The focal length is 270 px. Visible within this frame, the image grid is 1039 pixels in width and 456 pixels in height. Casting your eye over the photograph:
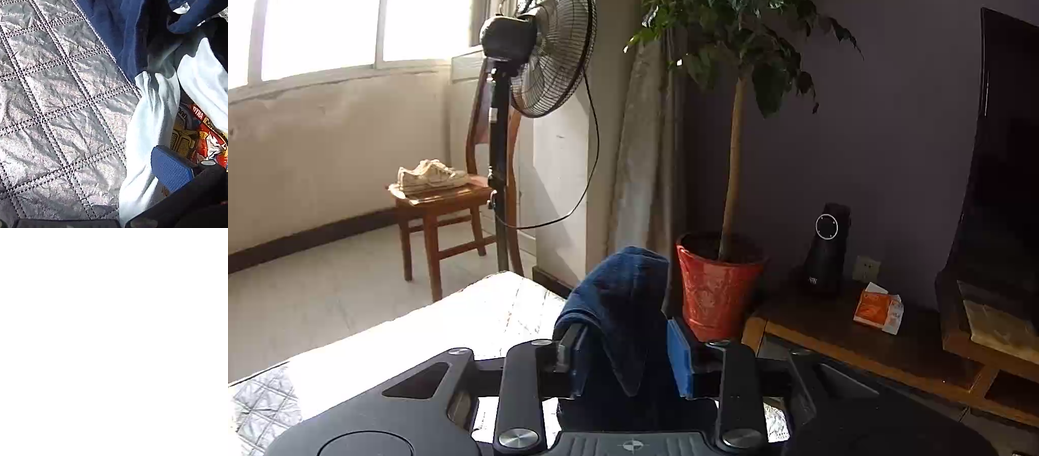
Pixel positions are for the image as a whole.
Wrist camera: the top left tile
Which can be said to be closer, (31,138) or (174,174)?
(174,174)

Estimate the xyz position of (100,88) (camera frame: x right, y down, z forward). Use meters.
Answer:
(-0.013, -0.025, 0.259)

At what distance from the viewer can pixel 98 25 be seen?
0.934 feet

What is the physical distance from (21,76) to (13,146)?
70 millimetres

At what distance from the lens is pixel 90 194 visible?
21.3 cm

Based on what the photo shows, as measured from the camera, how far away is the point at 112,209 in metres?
0.214

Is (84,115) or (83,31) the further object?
(83,31)

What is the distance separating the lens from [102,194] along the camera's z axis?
0.216m

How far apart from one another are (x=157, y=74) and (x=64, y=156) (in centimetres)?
12.2

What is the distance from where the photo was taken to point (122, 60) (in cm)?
26.7

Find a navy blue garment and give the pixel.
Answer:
(134, 22)

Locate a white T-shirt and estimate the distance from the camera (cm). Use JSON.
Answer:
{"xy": [159, 104], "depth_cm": 24.8}

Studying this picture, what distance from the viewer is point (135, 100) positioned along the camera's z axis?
10.50 inches

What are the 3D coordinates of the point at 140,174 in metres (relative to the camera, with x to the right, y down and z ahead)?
(0.023, 0.052, 0.224)

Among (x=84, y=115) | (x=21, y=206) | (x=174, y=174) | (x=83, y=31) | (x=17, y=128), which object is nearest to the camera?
(x=174, y=174)

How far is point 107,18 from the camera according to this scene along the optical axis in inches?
11.24

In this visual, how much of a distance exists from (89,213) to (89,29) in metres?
0.195

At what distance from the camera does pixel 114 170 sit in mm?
229

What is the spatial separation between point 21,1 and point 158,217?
0.287 m
